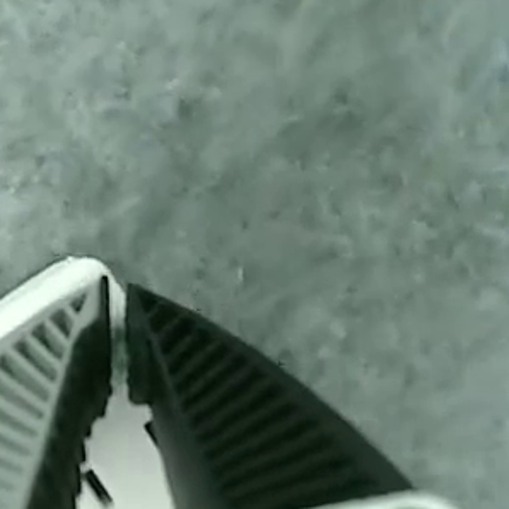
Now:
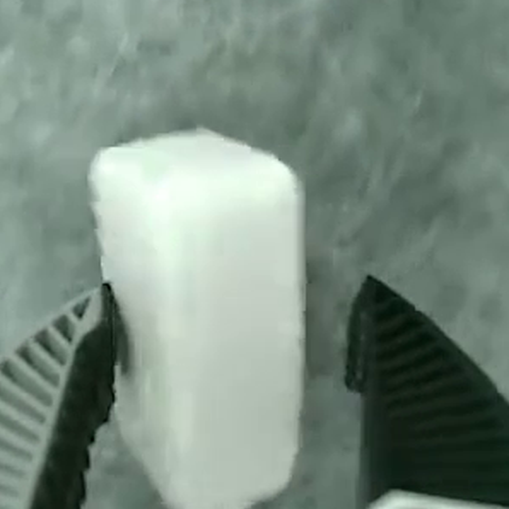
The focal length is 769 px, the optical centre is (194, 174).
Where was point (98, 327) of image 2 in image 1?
on the gripper
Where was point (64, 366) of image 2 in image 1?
on the gripper
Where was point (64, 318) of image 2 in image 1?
on the gripper
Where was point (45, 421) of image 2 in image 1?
on the gripper
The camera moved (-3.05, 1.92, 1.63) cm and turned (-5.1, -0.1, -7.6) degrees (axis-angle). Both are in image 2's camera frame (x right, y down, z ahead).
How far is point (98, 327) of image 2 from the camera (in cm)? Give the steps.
Same point in image 1: it moves with the camera, so can't triangulate
Estimated depth ≈ 11.1 cm
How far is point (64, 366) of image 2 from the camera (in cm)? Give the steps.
Same point in image 1: it moves with the camera, so can't triangulate
Estimated depth ≈ 10.2 cm
